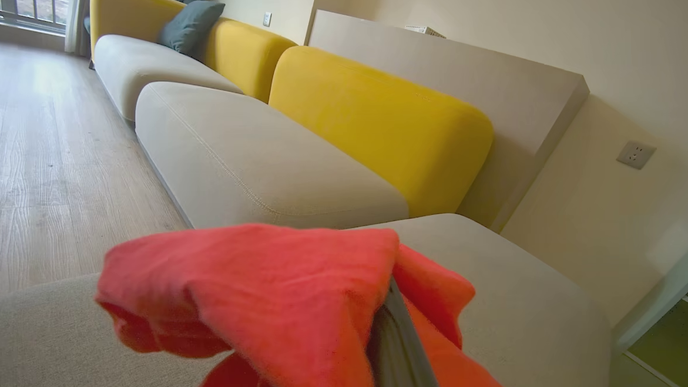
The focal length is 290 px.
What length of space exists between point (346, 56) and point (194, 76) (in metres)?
0.763

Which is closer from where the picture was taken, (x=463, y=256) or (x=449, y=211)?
(x=463, y=256)

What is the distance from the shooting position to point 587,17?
1.109 metres

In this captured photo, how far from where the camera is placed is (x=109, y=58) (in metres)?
1.580

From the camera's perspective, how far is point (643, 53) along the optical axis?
3.182 feet

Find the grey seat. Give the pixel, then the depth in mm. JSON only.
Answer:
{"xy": [509, 294], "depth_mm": 527}

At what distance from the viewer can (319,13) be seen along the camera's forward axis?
5.599 feet

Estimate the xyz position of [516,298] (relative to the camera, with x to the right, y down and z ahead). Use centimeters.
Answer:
(32.3, 19.6, 52.2)

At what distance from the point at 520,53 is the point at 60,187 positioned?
1918 mm

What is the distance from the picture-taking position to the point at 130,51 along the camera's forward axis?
1517 millimetres

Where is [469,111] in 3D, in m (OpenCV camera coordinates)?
(0.379, -0.249, 0.866)

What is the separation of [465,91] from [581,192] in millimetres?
601

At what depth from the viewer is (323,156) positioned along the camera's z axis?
915 mm

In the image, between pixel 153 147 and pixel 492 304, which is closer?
pixel 492 304

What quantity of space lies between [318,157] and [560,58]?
115.3cm

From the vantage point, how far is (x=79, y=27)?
242.2cm

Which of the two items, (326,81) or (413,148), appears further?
(326,81)

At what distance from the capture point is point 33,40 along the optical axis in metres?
2.340
